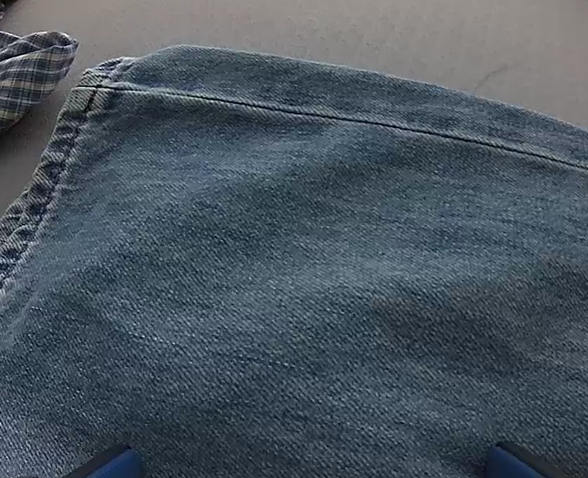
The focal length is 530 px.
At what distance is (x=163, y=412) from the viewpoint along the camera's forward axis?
5.48 inches

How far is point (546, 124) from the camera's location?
0.190 meters

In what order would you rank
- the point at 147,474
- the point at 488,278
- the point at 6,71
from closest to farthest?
the point at 147,474
the point at 488,278
the point at 6,71

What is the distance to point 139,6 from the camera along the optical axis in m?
0.349

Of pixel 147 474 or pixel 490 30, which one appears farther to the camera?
pixel 490 30

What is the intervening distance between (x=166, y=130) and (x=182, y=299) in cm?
8.0

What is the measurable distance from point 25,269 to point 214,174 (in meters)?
0.082

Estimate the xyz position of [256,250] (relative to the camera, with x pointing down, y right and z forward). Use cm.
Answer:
(0.4, -1.2, 17.2)

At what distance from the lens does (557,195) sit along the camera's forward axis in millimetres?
175

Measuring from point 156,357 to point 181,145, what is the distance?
3.57 inches

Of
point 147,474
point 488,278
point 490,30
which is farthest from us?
point 490,30

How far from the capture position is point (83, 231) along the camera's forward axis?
7.33 inches

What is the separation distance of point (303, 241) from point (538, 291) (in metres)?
0.078

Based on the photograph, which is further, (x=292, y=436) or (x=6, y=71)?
(x=6, y=71)

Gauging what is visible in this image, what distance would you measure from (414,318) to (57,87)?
257mm

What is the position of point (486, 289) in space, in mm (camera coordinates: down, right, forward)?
(15, 59, 154)

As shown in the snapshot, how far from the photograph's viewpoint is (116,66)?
0.738 feet

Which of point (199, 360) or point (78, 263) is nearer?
point (199, 360)

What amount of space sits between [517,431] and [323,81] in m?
0.149

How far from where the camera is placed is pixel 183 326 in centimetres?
15.6

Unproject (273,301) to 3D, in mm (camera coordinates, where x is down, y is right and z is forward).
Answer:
(19, -6, 158)

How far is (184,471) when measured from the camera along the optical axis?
0.431 ft

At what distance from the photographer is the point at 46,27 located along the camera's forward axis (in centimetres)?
35.8
